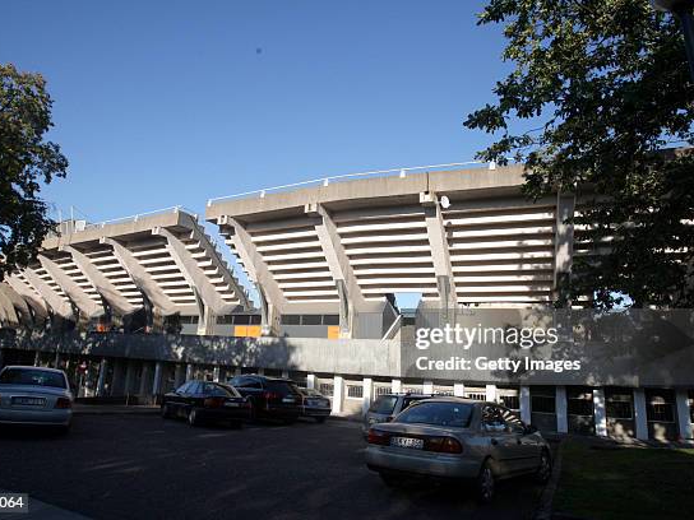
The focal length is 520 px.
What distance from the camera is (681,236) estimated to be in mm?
10056

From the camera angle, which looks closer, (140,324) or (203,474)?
(203,474)

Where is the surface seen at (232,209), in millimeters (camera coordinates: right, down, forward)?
(-6280, -2768, 28186)

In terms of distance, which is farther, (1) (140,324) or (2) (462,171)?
(1) (140,324)

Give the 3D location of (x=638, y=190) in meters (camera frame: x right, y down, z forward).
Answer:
(6.10, -1.46, 11.02)

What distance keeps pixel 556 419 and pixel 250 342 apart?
16.1 m

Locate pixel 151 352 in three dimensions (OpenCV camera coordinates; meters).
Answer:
(-13.09, 6.18, 34.09)

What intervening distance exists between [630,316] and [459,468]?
18.6 meters

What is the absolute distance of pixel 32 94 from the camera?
16.3m

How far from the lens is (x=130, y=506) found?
5.84 meters

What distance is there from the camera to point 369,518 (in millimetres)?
5996

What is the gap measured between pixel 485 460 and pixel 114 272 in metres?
35.5

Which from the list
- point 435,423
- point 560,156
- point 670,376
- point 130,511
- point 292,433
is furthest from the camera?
point 670,376

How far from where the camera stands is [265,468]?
8.61 metres

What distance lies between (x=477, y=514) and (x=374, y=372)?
19154 mm

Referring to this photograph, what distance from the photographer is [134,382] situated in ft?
123

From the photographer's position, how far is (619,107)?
887cm

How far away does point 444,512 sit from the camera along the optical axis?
643cm

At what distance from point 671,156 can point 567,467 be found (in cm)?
1188

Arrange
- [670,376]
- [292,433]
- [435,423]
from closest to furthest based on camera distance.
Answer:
[435,423], [292,433], [670,376]

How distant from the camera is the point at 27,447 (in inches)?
361

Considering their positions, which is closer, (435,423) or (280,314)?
(435,423)

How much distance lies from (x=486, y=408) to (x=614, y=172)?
5167 millimetres
